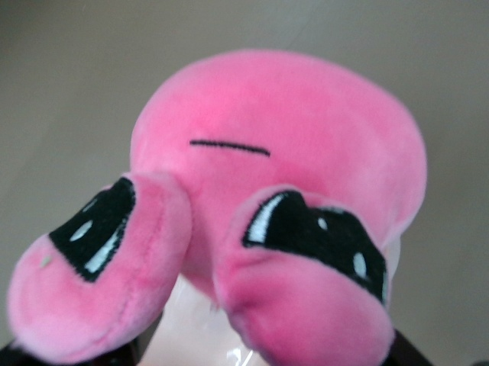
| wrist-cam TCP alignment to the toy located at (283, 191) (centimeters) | right: 2.5 / up: 6.1 |
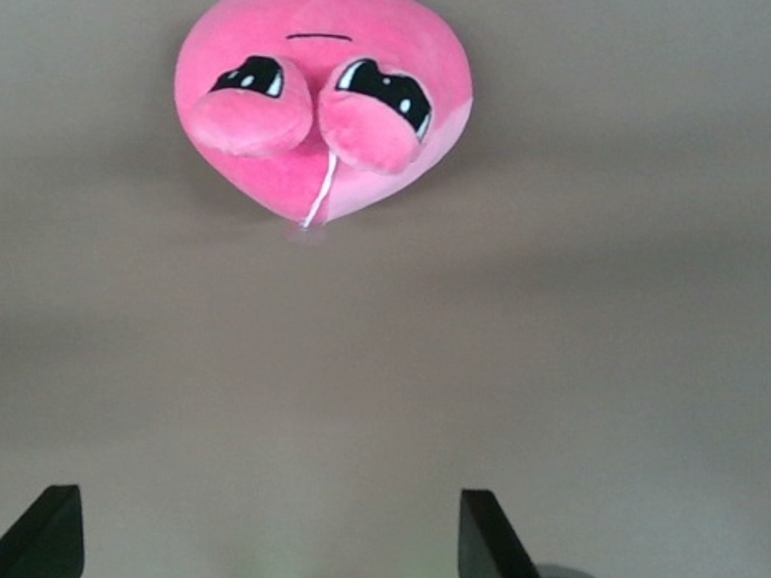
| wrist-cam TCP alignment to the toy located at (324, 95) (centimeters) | right: 1.5 / up: 12.7 |
